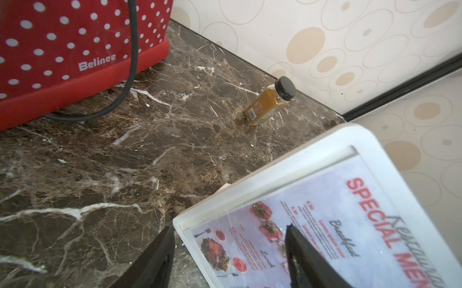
Operator: To turn away from the menu near x=337, y=205, should the wrist camera pan right or left?
Robot: Left.
Operator: With view-space z negative in front of the camera, would the bottle near x=273, y=99 or the menu near x=337, y=205 have a z of smaller magnitude? Answer the bottle near x=273, y=99 or the menu near x=337, y=205.
Robot: The menu.
Operator: If fog creeps into the image from the top edge, which of the bottle near x=273, y=99 or the menu near x=337, y=205 is swallowed first?
Robot: The bottle.
